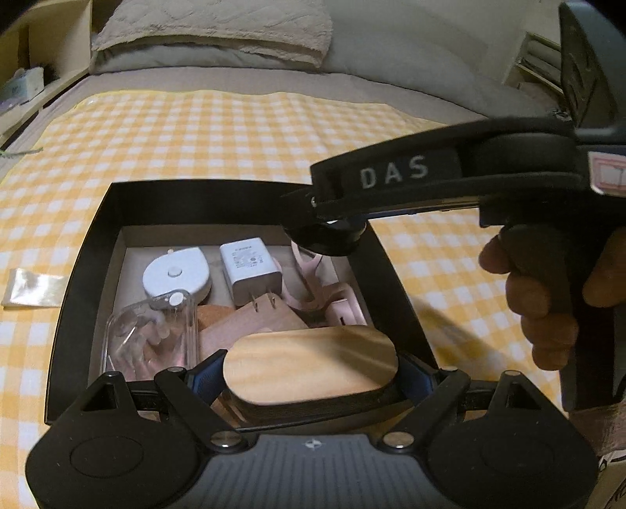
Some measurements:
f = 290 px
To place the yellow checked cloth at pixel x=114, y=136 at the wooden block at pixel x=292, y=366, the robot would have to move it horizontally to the right in the image.
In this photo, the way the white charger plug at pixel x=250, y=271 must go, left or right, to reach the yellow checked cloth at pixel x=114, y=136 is left.
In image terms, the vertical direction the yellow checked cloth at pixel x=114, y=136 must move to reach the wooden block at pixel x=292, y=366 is down.
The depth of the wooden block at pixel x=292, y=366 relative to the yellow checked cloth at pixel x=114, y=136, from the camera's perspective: closer.
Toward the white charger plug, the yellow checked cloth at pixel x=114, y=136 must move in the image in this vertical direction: down.
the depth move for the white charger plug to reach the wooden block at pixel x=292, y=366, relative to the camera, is closer
